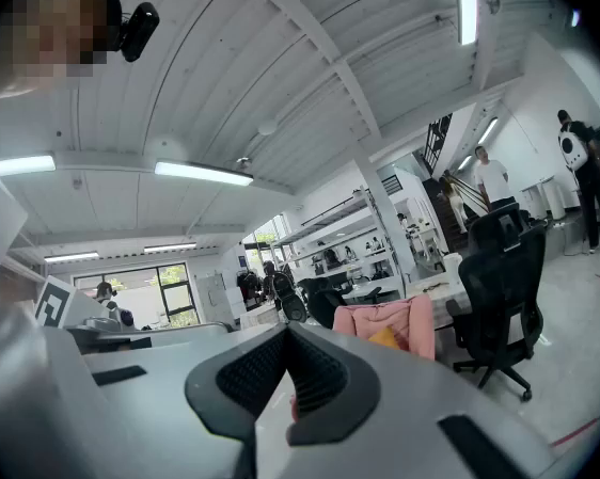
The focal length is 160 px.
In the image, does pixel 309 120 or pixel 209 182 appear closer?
pixel 309 120

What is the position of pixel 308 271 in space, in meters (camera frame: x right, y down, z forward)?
(0.149, 0.585, 2.893)

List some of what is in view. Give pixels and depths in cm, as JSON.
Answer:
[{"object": "seat", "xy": [387, 319], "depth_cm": 82.2}]

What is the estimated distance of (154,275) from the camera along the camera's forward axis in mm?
3551

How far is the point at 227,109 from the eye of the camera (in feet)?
4.09

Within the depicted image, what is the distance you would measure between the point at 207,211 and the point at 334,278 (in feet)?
9.23

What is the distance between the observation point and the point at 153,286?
3.44m

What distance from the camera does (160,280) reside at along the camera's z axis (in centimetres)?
369.3

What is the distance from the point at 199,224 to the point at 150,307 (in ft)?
9.27

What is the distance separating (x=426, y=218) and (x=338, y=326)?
13.470ft

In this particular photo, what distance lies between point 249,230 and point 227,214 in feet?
3.05

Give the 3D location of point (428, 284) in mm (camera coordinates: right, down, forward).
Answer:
(1253, 426, 1302)

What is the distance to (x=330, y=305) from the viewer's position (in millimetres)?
1434

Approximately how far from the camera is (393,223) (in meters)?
2.19

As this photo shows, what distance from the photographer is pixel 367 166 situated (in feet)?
7.70

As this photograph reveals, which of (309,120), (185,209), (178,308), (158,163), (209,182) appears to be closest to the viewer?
(158,163)

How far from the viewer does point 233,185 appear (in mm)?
2476

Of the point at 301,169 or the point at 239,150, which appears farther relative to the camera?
the point at 301,169
